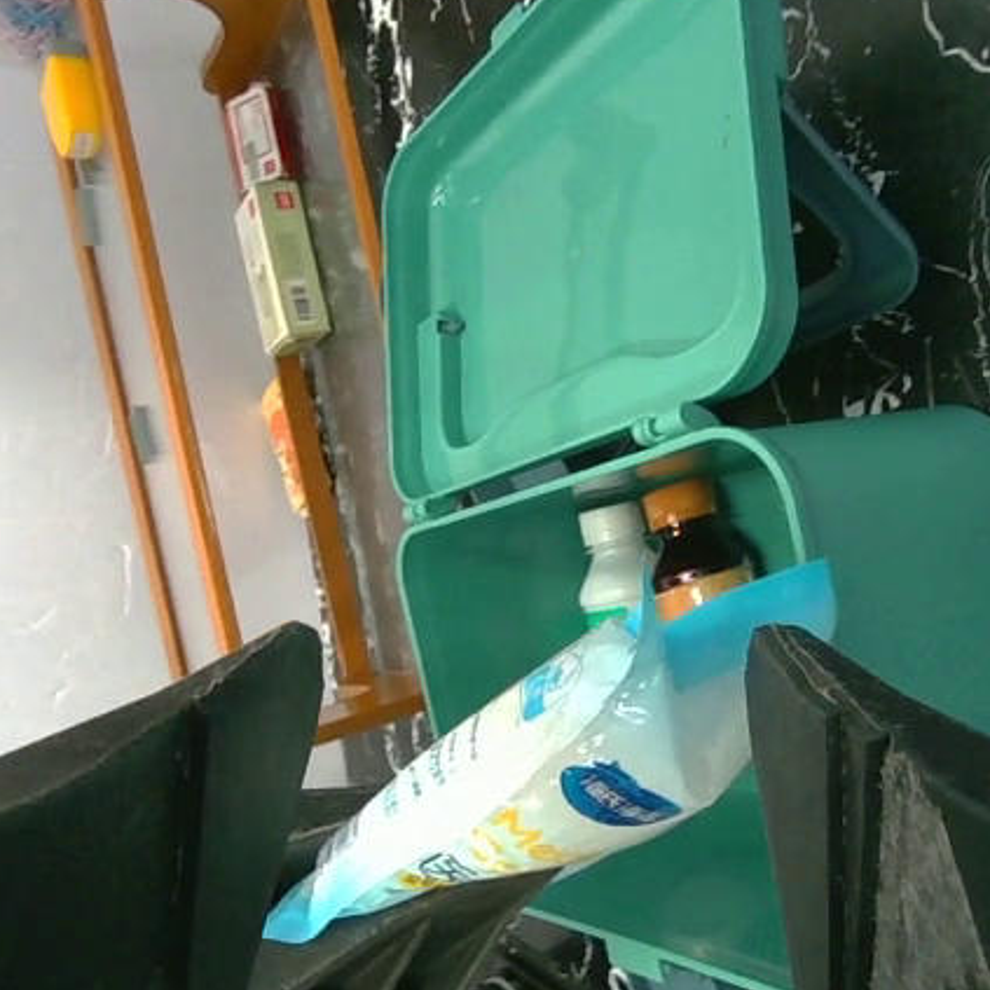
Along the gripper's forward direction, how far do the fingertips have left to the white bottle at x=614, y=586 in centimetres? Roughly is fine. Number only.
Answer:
16
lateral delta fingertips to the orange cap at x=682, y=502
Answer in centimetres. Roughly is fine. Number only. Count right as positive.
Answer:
+5
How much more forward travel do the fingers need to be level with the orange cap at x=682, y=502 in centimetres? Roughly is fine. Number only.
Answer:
17
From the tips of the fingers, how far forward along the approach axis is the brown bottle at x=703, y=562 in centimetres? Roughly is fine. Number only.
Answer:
14
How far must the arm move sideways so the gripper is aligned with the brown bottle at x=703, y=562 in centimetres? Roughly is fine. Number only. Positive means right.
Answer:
+6
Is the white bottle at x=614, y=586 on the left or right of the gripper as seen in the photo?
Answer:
right
